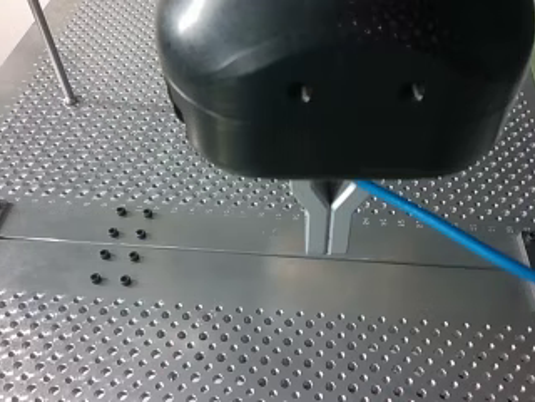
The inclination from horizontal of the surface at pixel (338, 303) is 0 degrees.
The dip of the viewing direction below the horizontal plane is 48 degrees.
